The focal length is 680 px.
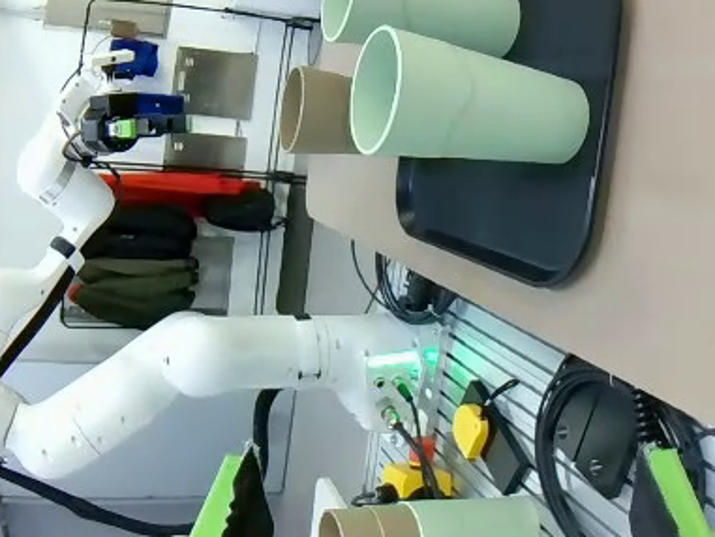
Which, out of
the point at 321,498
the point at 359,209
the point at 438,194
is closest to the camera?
the point at 438,194

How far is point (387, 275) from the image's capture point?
1.085 meters

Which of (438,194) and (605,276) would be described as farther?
(438,194)

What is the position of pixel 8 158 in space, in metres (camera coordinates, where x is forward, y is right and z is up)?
(3.864, -2.211, 0.682)

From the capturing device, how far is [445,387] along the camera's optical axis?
0.953m

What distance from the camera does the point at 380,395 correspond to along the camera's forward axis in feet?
3.247

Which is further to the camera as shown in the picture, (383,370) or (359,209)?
(383,370)

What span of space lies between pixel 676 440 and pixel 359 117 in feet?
1.272

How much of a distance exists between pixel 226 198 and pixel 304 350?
3.312m

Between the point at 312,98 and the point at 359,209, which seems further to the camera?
the point at 359,209

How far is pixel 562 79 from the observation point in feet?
1.563

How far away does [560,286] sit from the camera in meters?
0.500

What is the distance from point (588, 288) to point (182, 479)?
469.4cm

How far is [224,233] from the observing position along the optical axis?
4.443m

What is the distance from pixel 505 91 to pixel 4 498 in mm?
5425

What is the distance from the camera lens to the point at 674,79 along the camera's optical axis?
0.390m

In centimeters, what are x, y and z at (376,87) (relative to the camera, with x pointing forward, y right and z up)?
(48.1, 1.2, 13.1)

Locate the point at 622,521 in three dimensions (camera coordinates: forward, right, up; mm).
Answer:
(609, 260, -254)

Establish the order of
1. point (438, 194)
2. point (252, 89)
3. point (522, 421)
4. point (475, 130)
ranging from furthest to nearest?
point (252, 89)
point (522, 421)
point (438, 194)
point (475, 130)

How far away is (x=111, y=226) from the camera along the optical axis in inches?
155.37

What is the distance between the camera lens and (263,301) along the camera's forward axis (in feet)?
15.115

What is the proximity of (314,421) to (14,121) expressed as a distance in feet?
8.800

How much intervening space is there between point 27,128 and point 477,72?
412.2 cm
